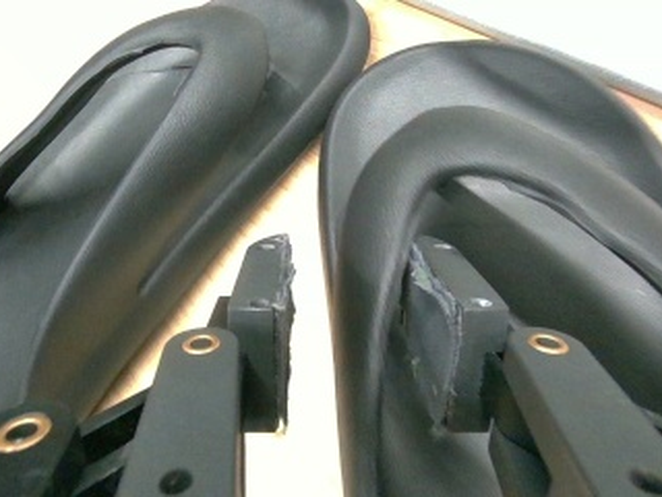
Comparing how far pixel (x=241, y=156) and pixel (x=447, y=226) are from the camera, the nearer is pixel (x=447, y=226).
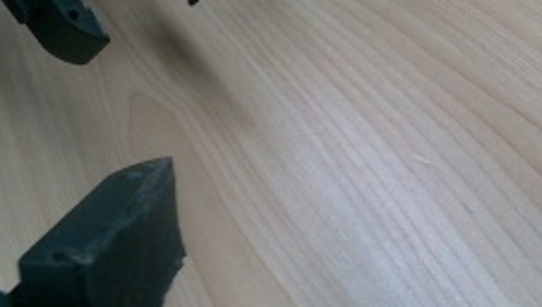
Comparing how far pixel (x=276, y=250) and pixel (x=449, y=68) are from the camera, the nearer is pixel (x=276, y=250).
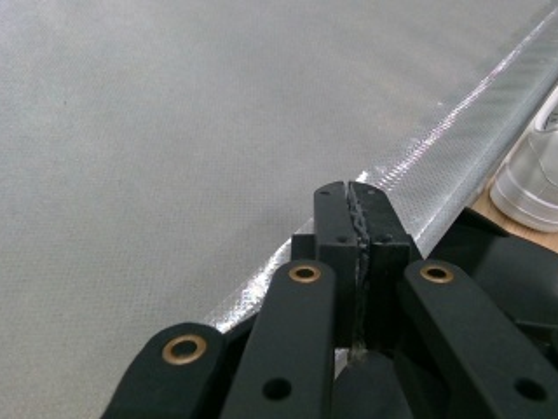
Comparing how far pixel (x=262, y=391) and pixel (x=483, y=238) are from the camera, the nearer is pixel (x=262, y=391).
